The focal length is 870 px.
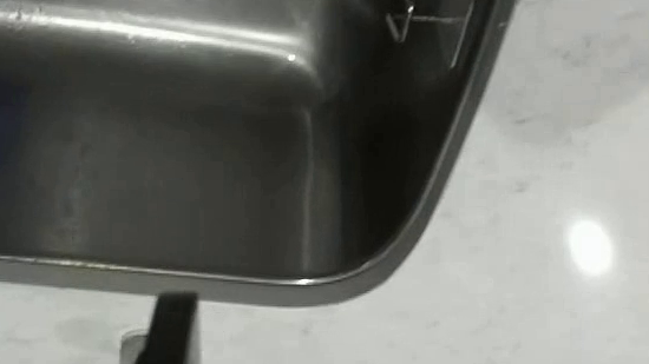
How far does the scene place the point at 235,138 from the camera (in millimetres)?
668

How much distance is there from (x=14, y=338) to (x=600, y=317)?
0.422 metres

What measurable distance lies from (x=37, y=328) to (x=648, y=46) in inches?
17.53

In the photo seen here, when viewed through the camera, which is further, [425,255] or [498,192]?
[425,255]

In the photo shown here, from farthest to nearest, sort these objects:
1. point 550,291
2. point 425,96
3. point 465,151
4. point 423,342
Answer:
point 423,342
point 550,291
point 425,96
point 465,151

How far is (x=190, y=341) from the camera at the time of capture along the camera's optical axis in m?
0.137

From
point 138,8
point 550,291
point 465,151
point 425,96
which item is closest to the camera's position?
point 465,151

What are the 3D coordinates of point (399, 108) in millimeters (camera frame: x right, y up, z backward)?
(48, 47, -572)

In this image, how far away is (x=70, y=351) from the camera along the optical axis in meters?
0.644

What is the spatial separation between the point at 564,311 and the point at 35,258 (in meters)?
0.362

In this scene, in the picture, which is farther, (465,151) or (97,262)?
(97,262)

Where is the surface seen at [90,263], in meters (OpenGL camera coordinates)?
(-0.161, -0.056, -0.581)

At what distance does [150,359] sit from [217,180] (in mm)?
515

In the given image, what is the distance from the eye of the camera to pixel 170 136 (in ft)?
2.170

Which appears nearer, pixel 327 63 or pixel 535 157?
pixel 535 157

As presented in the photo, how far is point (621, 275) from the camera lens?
0.568 m

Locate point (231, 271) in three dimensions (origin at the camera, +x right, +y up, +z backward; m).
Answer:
(-0.065, -0.062, -0.593)

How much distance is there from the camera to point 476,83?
45.5 centimetres

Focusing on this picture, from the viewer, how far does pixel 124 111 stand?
2.197 ft

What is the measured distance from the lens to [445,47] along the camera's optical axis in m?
0.488

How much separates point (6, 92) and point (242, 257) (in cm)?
23.5

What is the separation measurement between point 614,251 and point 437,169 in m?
0.136

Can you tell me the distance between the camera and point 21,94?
66.6cm
